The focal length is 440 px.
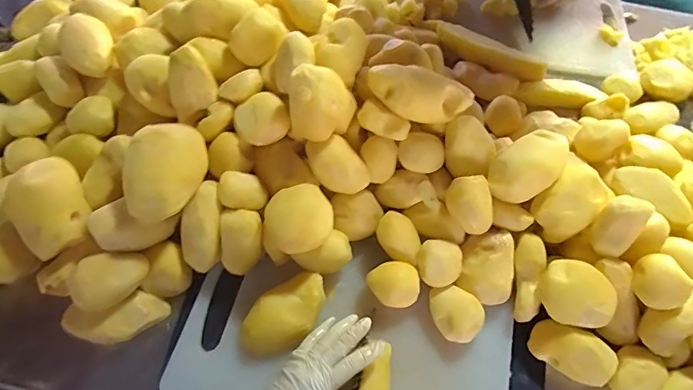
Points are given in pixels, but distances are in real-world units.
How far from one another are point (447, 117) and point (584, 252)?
0.792 ft

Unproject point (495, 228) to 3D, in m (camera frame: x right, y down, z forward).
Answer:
(0.192, 0.043, 0.566)

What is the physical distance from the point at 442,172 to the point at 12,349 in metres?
0.577

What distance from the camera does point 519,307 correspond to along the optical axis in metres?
0.542

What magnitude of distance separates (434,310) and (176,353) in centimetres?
31.1

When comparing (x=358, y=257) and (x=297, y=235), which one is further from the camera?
(x=358, y=257)

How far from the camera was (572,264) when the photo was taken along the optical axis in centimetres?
51.7

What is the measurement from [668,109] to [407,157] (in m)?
0.465

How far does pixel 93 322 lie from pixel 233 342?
0.163 m

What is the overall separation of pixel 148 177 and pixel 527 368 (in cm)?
49.9

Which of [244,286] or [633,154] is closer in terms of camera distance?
[244,286]

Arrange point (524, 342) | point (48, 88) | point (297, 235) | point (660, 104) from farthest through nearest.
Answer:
point (660, 104), point (48, 88), point (524, 342), point (297, 235)

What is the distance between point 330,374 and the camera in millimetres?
455

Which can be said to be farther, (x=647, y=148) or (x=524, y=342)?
(x=647, y=148)

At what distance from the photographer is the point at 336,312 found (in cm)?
55.0

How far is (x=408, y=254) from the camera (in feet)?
1.803

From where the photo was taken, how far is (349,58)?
58.0cm

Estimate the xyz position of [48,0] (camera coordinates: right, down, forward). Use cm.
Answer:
(-50.5, -32.8, 74.5)

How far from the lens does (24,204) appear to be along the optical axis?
1.622 feet

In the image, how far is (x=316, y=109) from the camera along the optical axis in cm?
50.8

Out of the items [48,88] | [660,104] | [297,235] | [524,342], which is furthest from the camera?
[660,104]

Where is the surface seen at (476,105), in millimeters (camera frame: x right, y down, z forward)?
(193, -132, 651)

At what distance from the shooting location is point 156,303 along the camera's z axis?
20.98 inches
